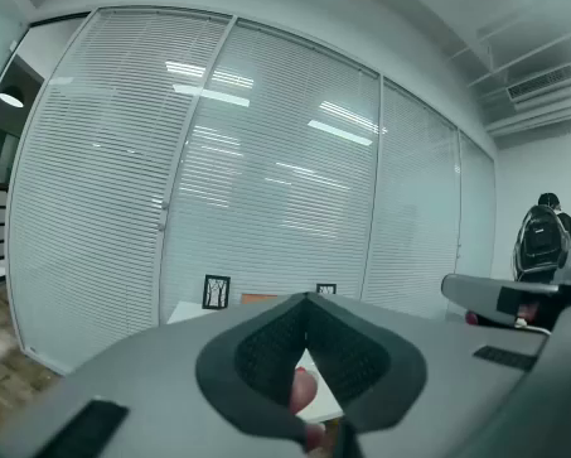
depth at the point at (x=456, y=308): 1403 mm.
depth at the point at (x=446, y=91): 1260 mm.
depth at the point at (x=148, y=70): 694 mm.
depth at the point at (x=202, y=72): 767 mm.
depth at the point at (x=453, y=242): 1312 mm.
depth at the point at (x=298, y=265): 965 mm.
